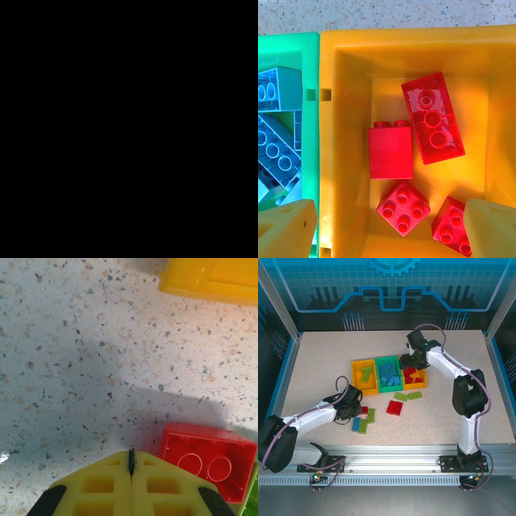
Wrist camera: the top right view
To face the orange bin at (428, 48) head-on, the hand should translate 0.020 m right and 0.062 m up.
